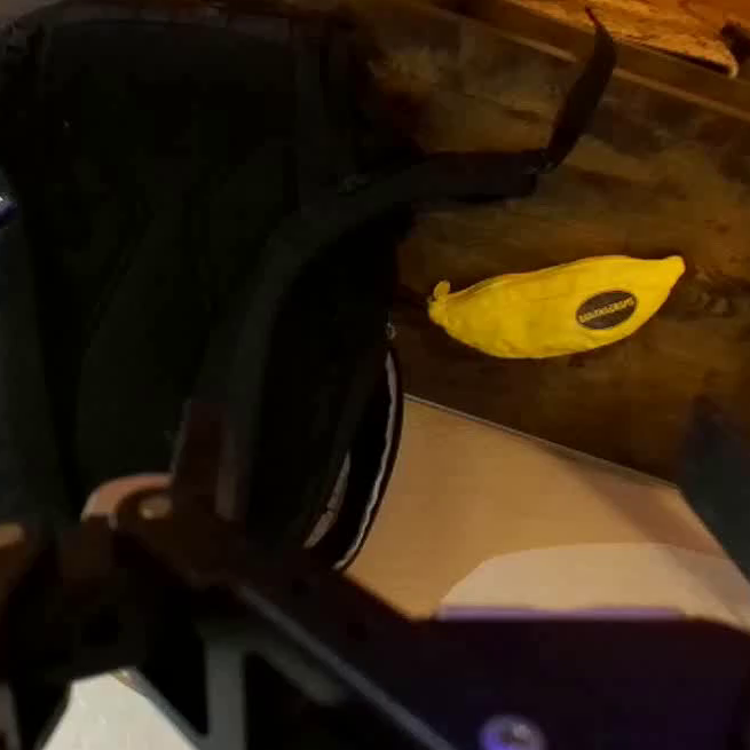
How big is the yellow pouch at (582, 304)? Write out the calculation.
Physical size ≈ 19.2 cm
Endpoints: (443, 328), (670, 290)
Size in the image = √((670 − 443)² + (328 − 290)²) = 230 px
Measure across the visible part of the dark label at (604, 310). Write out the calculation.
Physical size ≈ 5.0 cm
Endpoints: (578, 323), (634, 296)
Size in the image = √((634 − 578)² + (323 − 296)²) = 62 px
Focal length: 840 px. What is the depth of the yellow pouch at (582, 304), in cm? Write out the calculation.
Depth = focal length × physical size ÷ size in the image = 840 × 19.2 ÷ 230 = 70.1 cm
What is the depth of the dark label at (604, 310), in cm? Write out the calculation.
Depth = focal length × physical size ÷ size in the image = 840 × 5.0 ÷ 62 = 67.7 cm
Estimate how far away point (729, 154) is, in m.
0.674
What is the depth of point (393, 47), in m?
0.682
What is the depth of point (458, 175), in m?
0.669
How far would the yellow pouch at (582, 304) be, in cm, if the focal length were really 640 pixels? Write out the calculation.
Depth = focal length × physical size ÷ size in the image = 640 × 19.2 ÷ 230 = 53.4 cm
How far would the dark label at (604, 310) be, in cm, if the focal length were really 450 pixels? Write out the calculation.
Depth = focal length × physical size ÷ size in the image = 450 × 5.0 ÷ 62 = 36.3 cm
